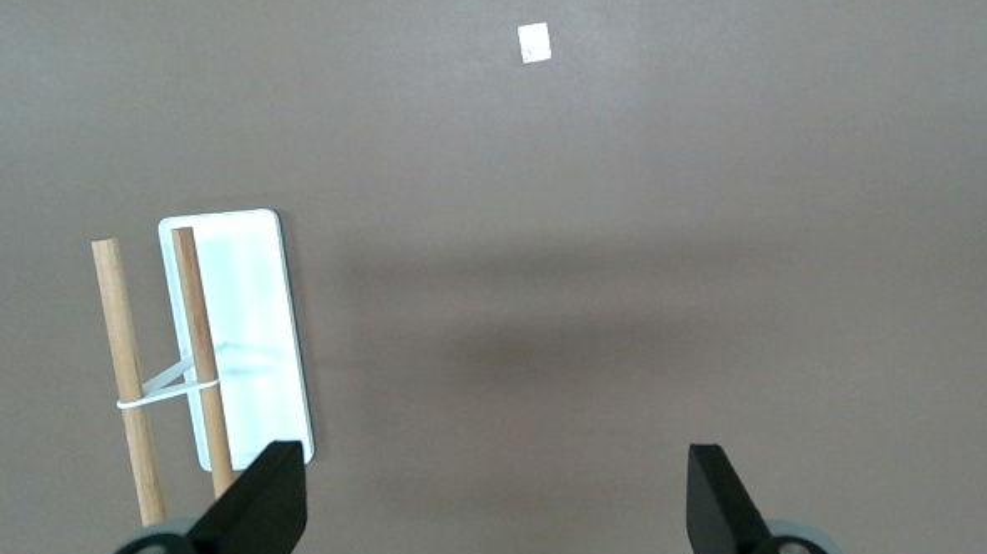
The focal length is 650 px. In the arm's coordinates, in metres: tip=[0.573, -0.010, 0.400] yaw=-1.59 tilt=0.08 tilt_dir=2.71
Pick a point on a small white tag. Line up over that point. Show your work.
Small white tag: at (531, 34)
Where the gripper would land: (543, 207)
Gap right in the picture: about -0.007 m
Gap up in the picture: about 0.147 m
Picture right, in the arm's axes = (cos(yaw), sin(yaw)) = (cos(-1.59), sin(-1.59)) = (-0.019, -1.000)
Picture up, in the arm's axes = (-sin(yaw), cos(yaw)) = (1.000, -0.019)
Move = gap right * picture right + gap up * picture up = -0.007 * (-0.019, -1.000) + 0.147 * (1.000, -0.019) = (0.147, 0.004) m
Target = tip + move = (0.573, -0.010) + (0.147, 0.004) = (0.720, -0.006) m
Distance to move = sqrt(0.147^2 + 0.004^2) = 0.147 m
Already lined up (within 0.02 m)? 0.147 >= 0.02, so no
